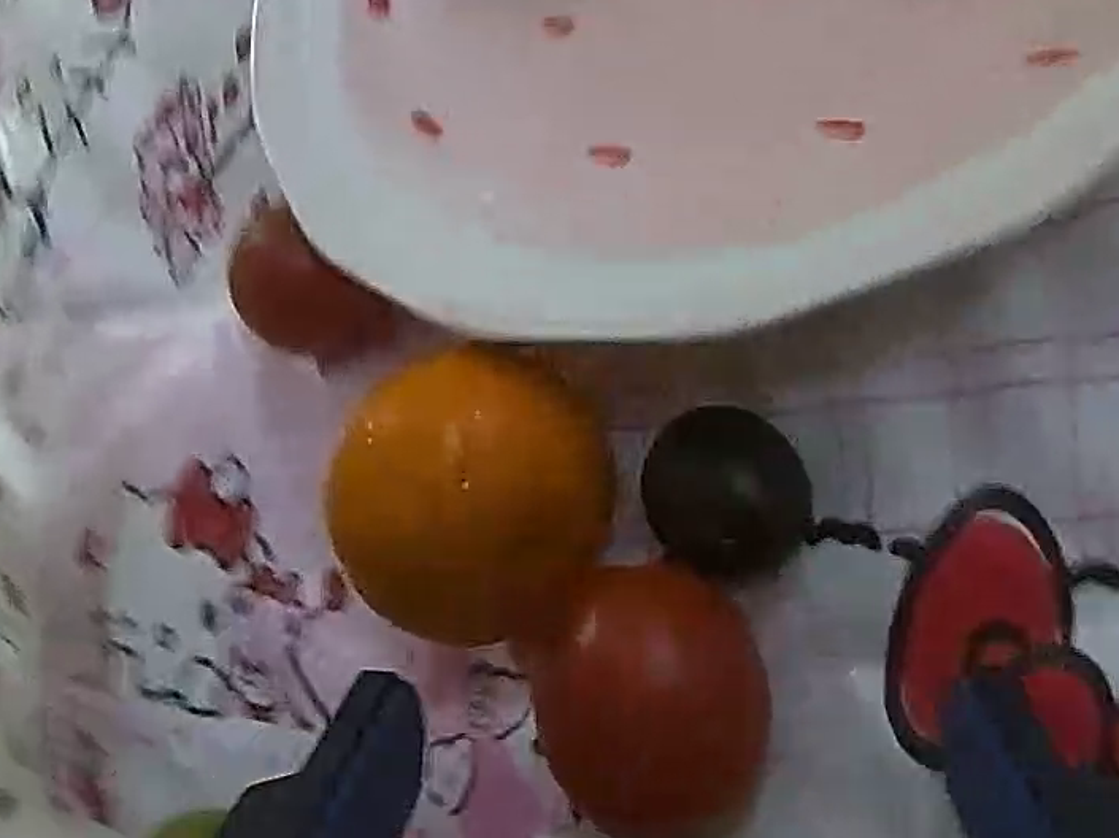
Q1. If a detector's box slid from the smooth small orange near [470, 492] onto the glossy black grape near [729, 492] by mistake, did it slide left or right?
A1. Right

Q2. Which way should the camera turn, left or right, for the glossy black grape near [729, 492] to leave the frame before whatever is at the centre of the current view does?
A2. Left

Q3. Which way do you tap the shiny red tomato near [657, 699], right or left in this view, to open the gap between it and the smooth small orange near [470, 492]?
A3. Right

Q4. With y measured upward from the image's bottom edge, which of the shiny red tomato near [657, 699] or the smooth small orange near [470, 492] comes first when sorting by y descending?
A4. The smooth small orange

